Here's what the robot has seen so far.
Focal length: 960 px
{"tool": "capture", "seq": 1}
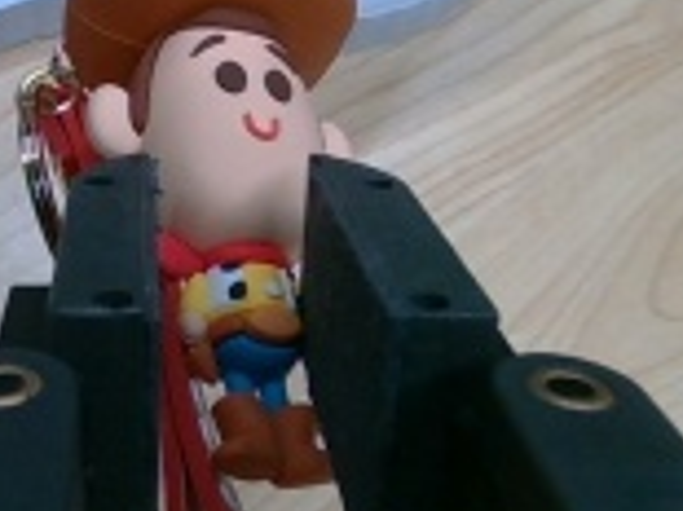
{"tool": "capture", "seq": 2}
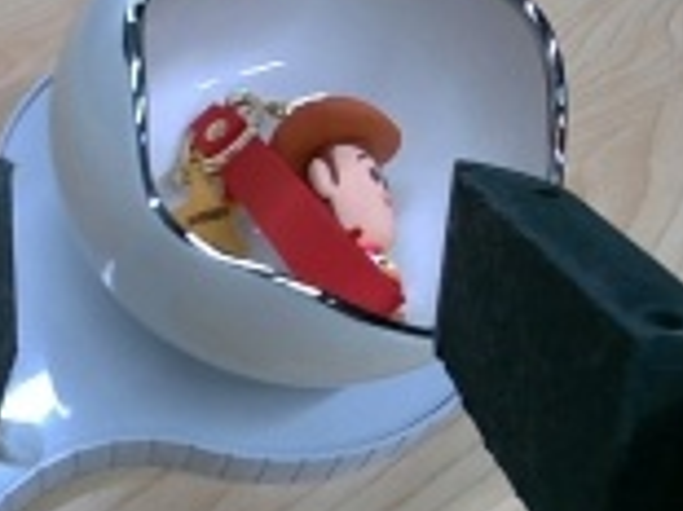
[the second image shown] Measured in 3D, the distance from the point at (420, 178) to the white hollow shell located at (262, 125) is 4.9 cm.
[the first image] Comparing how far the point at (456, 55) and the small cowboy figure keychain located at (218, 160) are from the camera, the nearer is the small cowboy figure keychain located at (218, 160).
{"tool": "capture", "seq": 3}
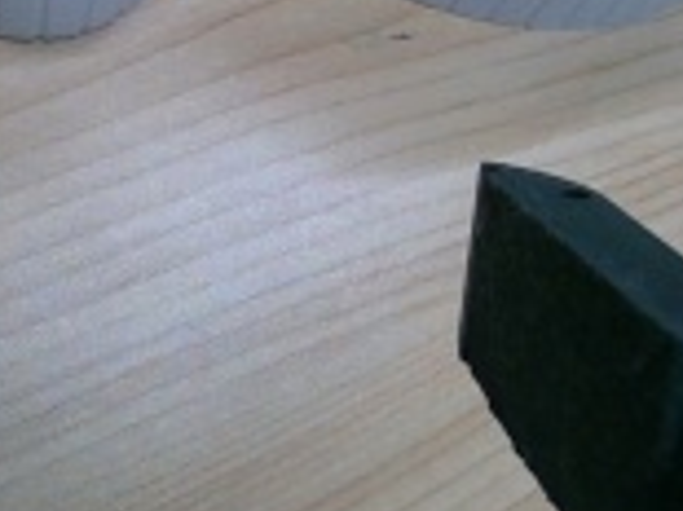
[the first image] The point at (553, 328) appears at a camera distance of 23.6 cm.
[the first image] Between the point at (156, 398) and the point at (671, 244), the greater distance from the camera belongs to the point at (671, 244).
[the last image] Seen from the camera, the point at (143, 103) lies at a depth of 19.4 cm.
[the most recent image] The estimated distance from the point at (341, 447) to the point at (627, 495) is 9.5 cm.
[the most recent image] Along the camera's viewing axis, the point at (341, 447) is 17.4 cm out.
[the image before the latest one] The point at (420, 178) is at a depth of 29.4 cm.
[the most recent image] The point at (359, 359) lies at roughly 18.4 cm from the camera.
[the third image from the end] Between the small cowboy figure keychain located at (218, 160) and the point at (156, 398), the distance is 5.0 cm.
